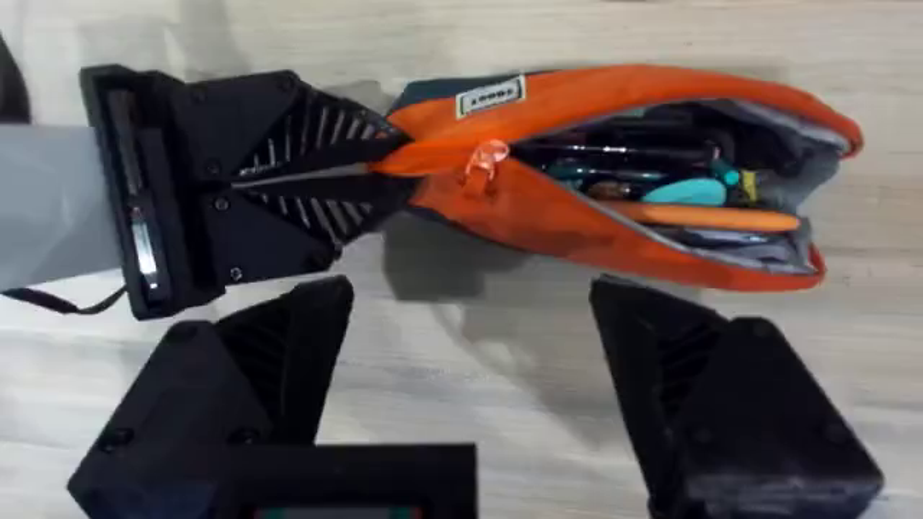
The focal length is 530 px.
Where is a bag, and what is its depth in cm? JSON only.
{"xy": [776, 144], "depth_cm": 25.8}
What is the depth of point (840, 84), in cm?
28.3
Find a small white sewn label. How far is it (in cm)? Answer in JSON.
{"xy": [498, 94], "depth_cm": 26.7}
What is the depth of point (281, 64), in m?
0.320
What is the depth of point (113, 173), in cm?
20.2
